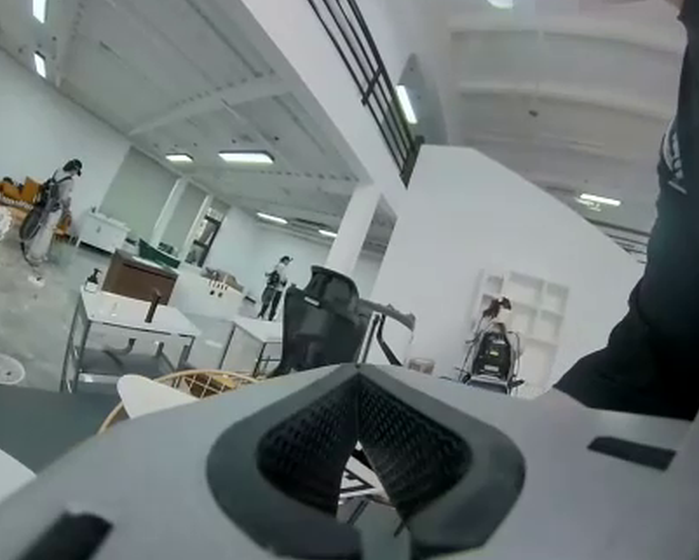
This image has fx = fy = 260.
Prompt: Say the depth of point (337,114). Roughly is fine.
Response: 1.94 m.

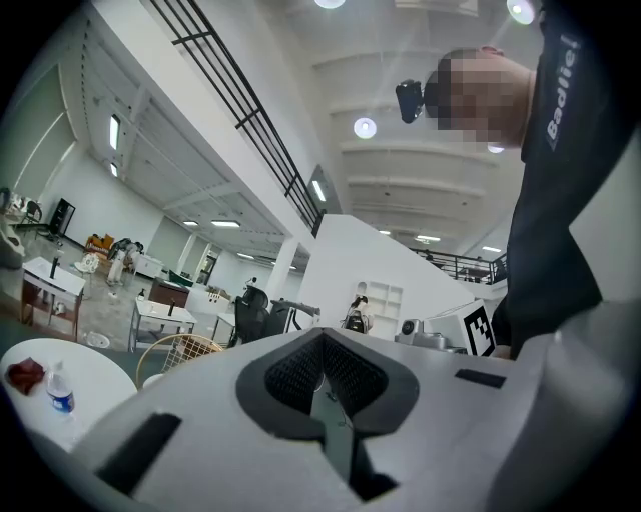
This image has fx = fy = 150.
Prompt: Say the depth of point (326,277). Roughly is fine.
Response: 3.46 m.

